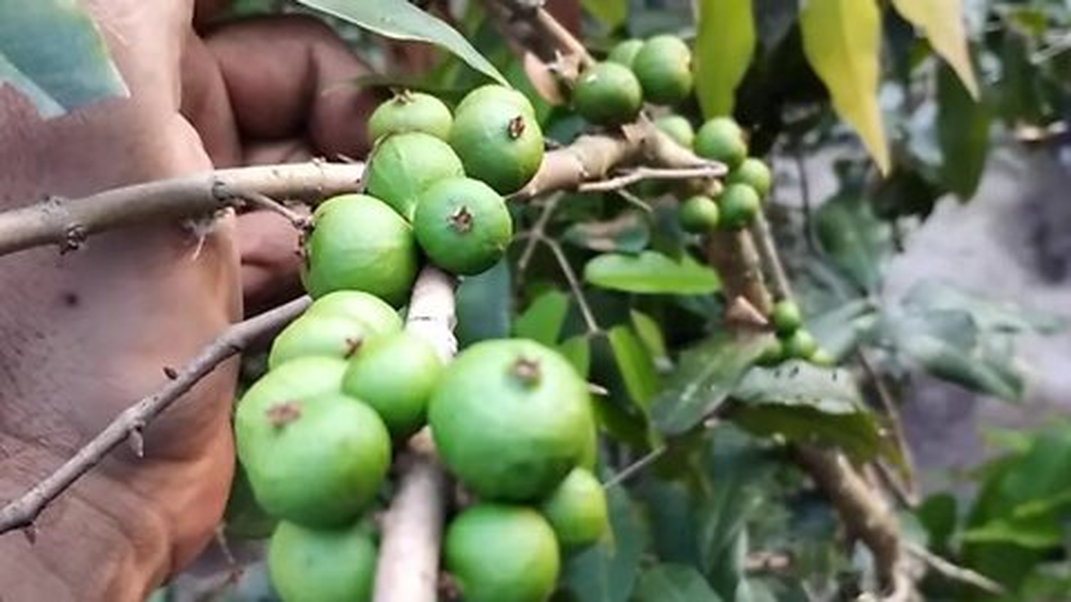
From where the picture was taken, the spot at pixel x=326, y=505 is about 41.4cm away.
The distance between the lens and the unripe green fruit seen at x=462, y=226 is 47.1cm.
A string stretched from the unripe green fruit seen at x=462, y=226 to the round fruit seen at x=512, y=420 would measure 6.6cm.
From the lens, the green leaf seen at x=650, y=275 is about 74.6cm away.
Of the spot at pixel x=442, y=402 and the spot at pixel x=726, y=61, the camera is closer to the spot at pixel x=442, y=402.
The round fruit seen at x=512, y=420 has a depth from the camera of 41.4cm.
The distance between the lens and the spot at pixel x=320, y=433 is 41.4cm.
